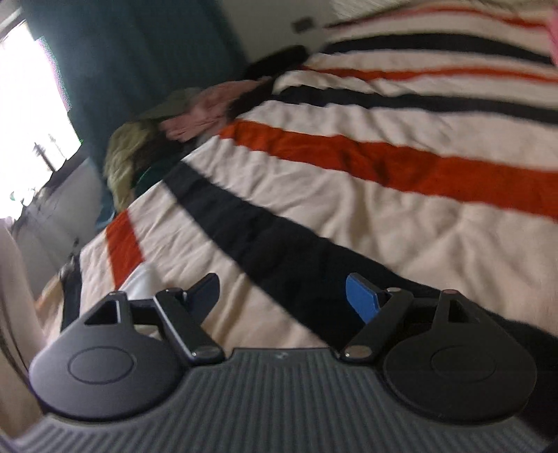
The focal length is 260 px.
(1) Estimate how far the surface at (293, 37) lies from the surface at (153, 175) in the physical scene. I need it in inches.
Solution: Roughly 48.4 in
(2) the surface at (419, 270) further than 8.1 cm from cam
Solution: Yes
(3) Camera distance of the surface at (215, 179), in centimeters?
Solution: Roughly 54.1 cm
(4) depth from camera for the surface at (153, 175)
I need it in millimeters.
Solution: Roughly 1163 mm
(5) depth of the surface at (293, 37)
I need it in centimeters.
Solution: Roughly 141.7 cm
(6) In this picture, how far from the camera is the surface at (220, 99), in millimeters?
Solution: Roughly 1296 mm
